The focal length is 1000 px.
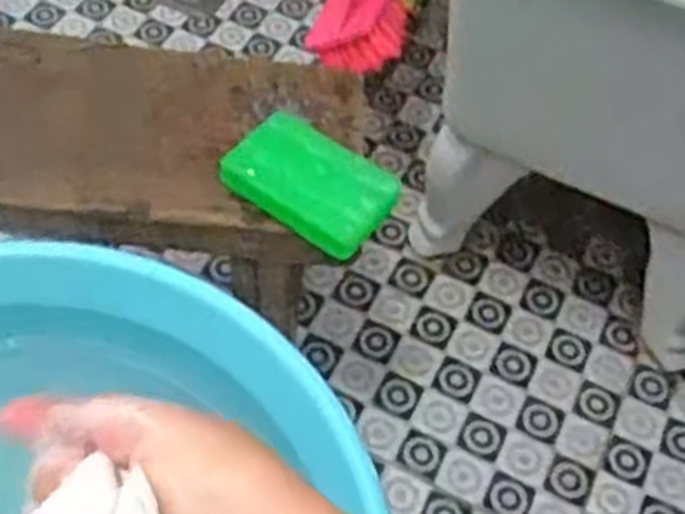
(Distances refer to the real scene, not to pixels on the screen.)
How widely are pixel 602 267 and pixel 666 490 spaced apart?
0.21m

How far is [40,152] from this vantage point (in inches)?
25.08

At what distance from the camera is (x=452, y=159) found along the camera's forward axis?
827mm

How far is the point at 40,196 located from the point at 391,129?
1.501ft

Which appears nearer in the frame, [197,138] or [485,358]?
[197,138]

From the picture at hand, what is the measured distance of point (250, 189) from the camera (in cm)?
63.1

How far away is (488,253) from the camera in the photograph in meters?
0.93

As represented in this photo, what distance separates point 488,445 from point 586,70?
0.32 meters

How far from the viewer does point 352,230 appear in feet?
2.02

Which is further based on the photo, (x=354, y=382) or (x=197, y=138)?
(x=354, y=382)

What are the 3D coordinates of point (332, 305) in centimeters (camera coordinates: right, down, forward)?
(-0.9, 4.3, 88.5)

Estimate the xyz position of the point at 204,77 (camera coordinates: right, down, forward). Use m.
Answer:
(-0.099, -0.129, 0.705)

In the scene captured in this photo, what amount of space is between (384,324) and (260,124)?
0.27 m

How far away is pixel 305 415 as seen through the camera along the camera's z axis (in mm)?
478

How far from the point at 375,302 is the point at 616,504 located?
0.26 meters

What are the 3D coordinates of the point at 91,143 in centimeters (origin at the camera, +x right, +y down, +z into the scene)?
(-16.3, -7.4, 64.2)

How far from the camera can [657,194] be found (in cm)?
72.7

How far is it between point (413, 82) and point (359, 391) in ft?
1.13

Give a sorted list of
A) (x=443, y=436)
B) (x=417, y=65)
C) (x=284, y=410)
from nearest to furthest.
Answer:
(x=284, y=410)
(x=443, y=436)
(x=417, y=65)

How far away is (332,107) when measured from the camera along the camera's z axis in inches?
27.96

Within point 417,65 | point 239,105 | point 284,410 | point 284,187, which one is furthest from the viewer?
point 417,65

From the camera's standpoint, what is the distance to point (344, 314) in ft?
2.89

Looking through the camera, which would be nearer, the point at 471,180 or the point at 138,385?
the point at 138,385
